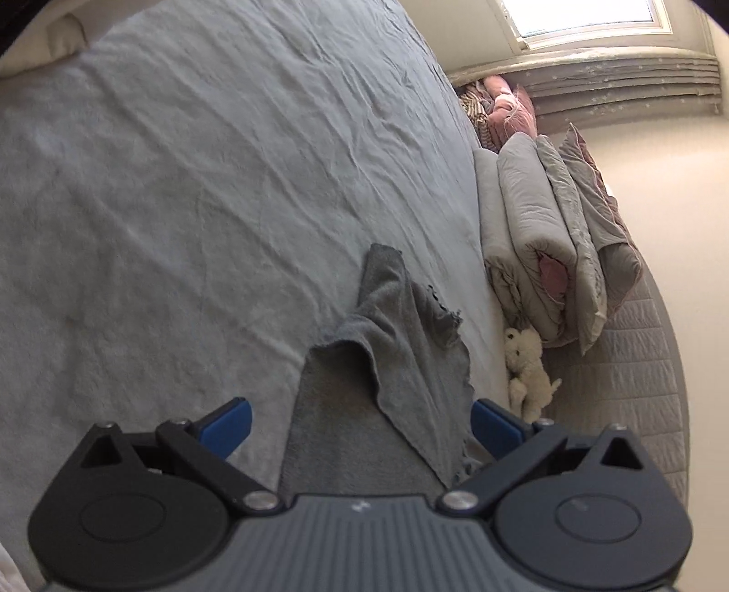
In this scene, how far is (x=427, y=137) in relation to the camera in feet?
1.994

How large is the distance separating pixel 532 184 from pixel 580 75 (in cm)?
167.4

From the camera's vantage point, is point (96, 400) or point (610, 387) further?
point (610, 387)

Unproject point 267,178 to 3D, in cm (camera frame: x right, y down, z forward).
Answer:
(-6.8, -10.5, 23.0)

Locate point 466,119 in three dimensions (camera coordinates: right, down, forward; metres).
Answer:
(0.445, -0.831, 1.185)

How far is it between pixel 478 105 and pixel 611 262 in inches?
53.58

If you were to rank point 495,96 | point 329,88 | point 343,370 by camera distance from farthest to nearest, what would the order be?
point 495,96
point 329,88
point 343,370

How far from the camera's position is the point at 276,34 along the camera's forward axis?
0.257m

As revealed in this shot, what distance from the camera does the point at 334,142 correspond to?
31.2cm

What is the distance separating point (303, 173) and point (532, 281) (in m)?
0.777

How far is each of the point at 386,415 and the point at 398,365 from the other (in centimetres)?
5.6

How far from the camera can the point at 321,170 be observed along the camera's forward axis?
29.1 centimetres

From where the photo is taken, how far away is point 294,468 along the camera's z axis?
0.206 meters

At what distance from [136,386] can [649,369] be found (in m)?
1.393

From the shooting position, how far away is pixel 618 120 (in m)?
1.638

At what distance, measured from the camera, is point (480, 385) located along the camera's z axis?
0.623m

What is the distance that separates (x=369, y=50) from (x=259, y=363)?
584mm

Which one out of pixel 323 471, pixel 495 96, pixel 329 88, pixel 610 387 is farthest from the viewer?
pixel 495 96

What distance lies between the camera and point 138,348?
138 mm

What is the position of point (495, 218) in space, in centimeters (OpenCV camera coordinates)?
(37.9, -28.4, 87.1)

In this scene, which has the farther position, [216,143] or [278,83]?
[278,83]

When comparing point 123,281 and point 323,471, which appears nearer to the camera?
point 123,281

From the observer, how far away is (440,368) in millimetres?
457
